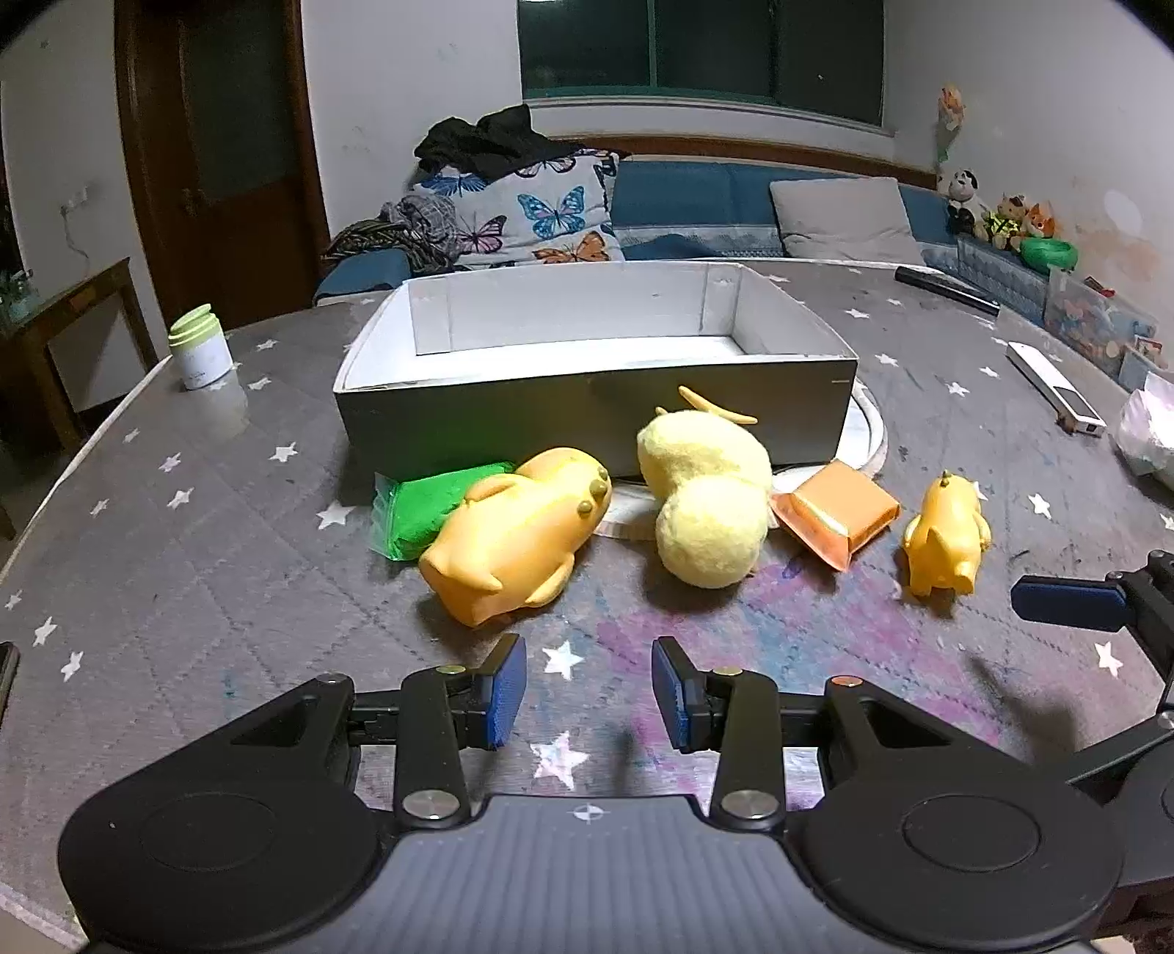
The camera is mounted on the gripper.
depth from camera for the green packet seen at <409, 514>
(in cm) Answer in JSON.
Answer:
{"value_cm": 25.3}
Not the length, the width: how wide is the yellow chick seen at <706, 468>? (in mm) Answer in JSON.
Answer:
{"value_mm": 53}
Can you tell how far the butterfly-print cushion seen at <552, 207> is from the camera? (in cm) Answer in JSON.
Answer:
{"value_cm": 148.7}
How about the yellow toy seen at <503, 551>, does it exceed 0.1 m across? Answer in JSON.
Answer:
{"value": false}
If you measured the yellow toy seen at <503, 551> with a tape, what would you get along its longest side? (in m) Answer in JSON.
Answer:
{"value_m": 0.089}
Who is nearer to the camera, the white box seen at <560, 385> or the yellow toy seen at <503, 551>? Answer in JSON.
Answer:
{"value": "yellow toy"}
